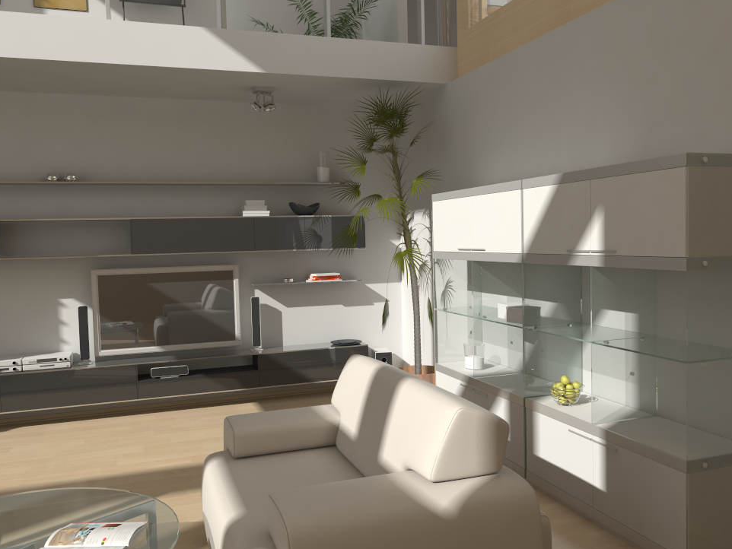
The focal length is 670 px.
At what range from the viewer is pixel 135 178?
5811mm

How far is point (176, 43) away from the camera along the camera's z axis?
4828 millimetres

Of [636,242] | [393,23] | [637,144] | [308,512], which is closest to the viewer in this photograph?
[308,512]

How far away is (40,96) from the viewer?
554cm

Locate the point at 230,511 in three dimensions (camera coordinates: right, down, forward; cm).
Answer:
(-52, 91, 258)

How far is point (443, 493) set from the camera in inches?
90.8

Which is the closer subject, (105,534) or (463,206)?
(105,534)

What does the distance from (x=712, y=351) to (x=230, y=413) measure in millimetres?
3990

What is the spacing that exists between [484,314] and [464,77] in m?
1.97

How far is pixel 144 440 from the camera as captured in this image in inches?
196

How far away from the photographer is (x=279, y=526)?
2156 mm

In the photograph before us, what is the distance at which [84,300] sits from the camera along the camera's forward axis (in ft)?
18.8

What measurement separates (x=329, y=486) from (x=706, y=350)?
1631mm

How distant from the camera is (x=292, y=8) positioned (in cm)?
730

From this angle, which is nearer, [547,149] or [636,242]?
[636,242]

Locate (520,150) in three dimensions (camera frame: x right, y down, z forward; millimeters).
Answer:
(1043, -836, 4554)

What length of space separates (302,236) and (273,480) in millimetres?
3366

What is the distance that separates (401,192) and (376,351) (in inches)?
64.0

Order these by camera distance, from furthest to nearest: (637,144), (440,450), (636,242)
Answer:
(637,144) → (636,242) → (440,450)

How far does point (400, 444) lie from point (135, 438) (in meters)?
3.12

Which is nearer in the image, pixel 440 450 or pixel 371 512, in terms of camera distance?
pixel 371 512

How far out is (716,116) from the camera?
3025mm

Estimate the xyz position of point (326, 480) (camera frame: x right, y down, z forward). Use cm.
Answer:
(-17, 87, 285)
